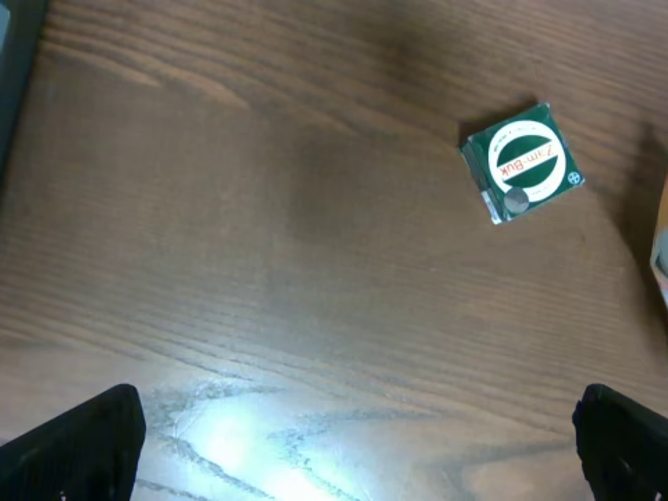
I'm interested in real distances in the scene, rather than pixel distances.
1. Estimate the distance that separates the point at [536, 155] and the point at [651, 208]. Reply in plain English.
In the real scene, the point at [536, 155] and the point at [651, 208] are separated by 11.2cm, point to point.
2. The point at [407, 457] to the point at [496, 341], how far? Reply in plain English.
The direct distance between the point at [407, 457] and the point at [496, 341] works out to 10.1cm.
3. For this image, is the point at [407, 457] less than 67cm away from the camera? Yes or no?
Yes.
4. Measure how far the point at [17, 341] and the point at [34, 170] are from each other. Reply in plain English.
Between the point at [17, 341] and the point at [34, 170], the distance is 11.1cm.
